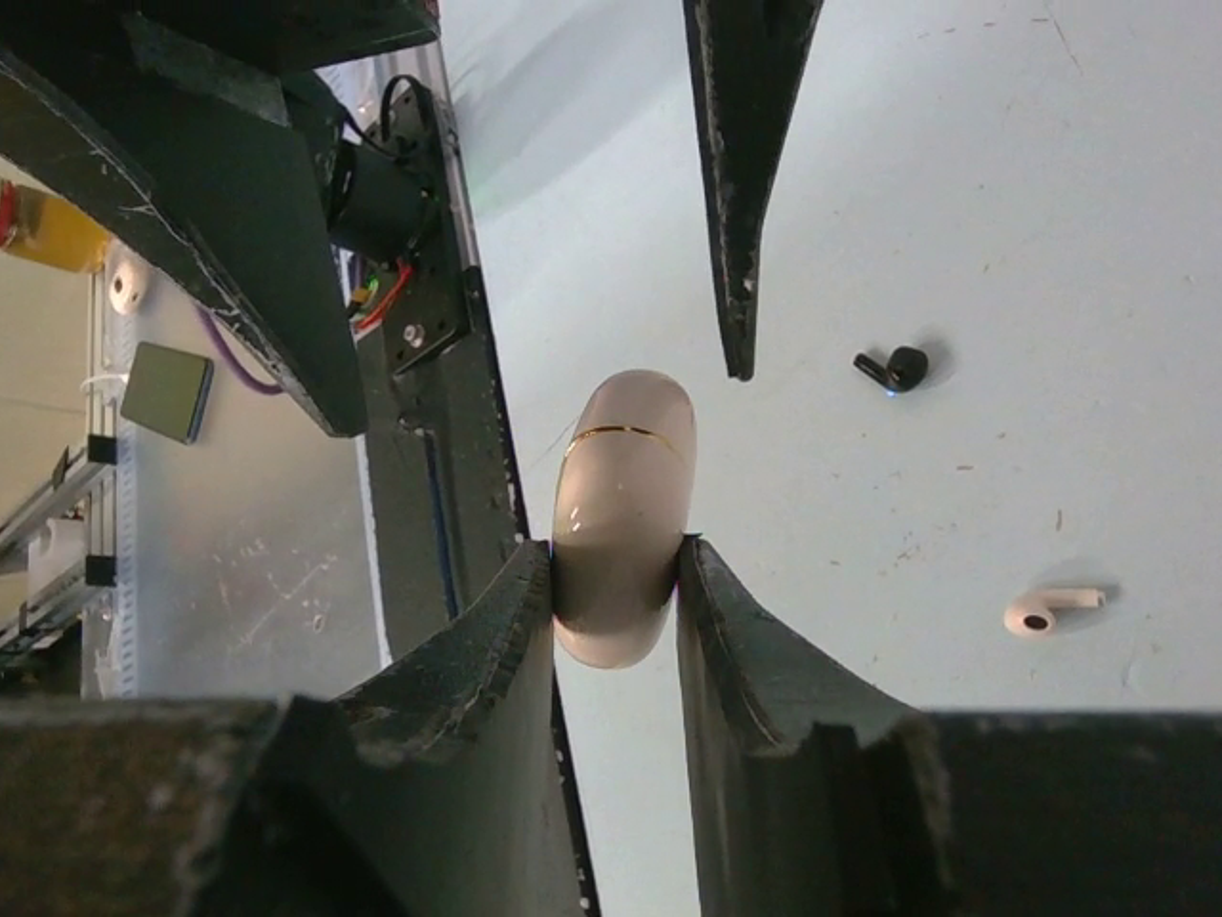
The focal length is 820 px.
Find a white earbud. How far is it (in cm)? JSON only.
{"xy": [1053, 608], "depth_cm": 28.1}
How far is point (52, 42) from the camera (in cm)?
11.5
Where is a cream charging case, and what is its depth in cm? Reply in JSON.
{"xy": [623, 501], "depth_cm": 13.0}
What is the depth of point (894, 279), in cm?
33.4
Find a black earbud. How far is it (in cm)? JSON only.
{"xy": [896, 369], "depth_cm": 31.7}
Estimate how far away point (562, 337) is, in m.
0.447
